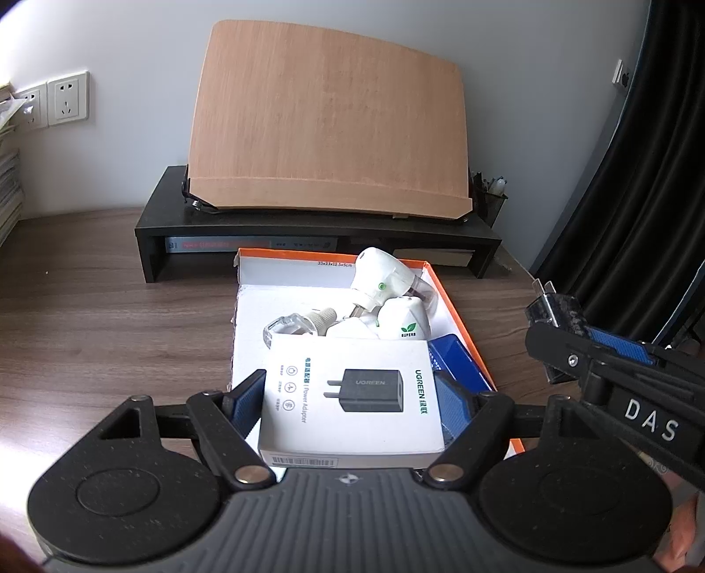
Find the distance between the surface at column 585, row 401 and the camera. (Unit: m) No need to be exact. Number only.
0.09

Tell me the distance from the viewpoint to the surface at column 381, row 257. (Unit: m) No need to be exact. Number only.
0.35

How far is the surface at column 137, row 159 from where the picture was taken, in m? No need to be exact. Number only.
0.42

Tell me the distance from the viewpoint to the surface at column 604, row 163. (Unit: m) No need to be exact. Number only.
0.59

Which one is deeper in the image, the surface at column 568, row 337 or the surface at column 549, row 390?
surface at column 549, row 390

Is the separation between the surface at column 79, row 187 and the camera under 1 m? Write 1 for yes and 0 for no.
1

